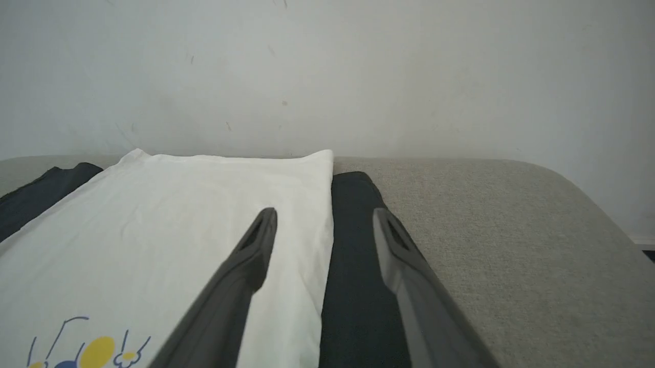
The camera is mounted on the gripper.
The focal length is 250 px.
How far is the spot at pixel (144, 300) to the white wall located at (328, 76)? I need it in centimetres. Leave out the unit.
38.8

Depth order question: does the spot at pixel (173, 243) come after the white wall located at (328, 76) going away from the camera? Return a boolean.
False

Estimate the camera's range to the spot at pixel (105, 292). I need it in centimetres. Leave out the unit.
20.7

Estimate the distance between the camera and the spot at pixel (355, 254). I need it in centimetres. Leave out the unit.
22.6

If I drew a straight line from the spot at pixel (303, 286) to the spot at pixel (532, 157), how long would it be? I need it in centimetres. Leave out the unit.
50.9

